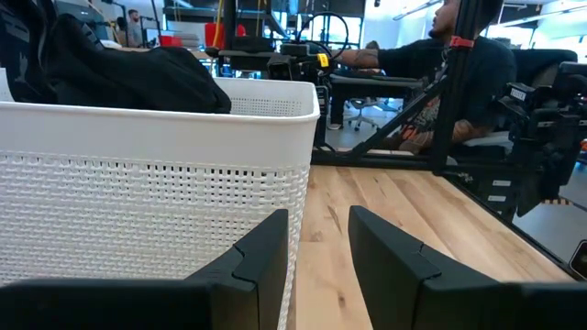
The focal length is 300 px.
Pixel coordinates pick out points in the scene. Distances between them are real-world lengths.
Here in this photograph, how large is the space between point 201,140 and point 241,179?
26mm

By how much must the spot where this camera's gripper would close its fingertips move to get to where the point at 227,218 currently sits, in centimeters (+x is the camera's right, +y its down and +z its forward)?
(-4.5, 0.7, 4.3)

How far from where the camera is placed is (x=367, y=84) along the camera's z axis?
1.261 meters

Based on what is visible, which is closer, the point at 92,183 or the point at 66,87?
the point at 92,183

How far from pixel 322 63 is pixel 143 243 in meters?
0.516

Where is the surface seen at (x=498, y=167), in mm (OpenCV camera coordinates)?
(531, -2, 772)

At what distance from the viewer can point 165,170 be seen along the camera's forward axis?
142 millimetres

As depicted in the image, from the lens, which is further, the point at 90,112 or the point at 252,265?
the point at 90,112

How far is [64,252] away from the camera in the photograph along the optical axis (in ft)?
0.546

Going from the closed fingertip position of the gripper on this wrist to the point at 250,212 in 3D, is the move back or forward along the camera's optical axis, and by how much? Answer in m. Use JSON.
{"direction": "forward", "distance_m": 0.041}

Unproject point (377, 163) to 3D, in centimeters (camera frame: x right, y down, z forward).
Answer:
(21.3, -1.1, 77.7)

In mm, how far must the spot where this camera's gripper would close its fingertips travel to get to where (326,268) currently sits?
270

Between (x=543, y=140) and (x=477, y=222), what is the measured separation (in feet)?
1.456

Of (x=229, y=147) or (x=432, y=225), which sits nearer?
(x=229, y=147)

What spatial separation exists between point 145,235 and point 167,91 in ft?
0.420

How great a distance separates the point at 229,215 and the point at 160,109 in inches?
5.16

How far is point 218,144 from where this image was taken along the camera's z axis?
13.6 centimetres

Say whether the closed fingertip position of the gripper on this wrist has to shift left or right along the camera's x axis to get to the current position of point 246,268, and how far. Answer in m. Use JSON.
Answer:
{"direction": "left", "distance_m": 0.020}

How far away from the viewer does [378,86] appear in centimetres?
125.6

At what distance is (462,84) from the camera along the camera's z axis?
0.698 meters

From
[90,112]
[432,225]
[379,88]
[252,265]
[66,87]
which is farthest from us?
[379,88]

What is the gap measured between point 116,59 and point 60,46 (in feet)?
0.128

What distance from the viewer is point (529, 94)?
740 mm

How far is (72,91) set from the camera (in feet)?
0.706

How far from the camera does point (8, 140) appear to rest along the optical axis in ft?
0.457

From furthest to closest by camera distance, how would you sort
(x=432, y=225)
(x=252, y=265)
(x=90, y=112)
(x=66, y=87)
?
(x=432, y=225) → (x=66, y=87) → (x=90, y=112) → (x=252, y=265)

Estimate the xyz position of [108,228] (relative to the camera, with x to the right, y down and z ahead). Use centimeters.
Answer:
(-10.1, 3.3, 15.8)
